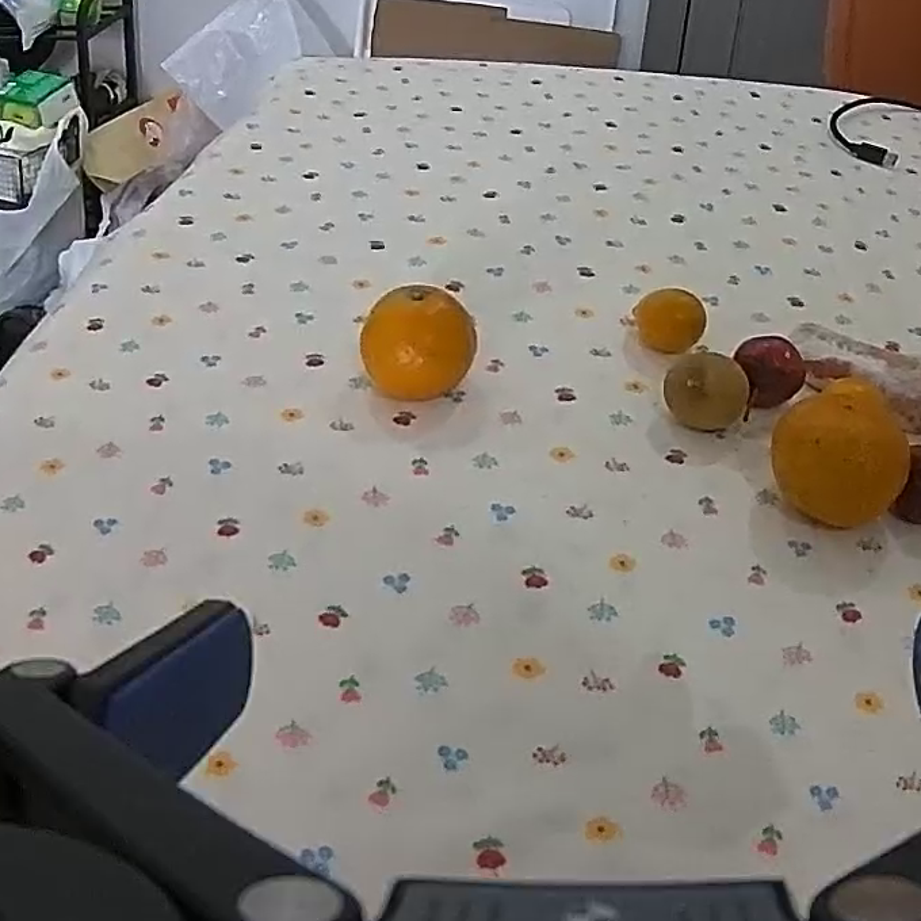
the orange at (x=421, y=337) / the red fruit at (x=775, y=367) distance:
12 centimeters
the red fruit at (x=775, y=367) distance to camera:
34 centimeters
the orange at (x=421, y=337) width, estimated:
4 centimeters
sensor-to-orange at (x=421, y=337) distance:
32 centimeters
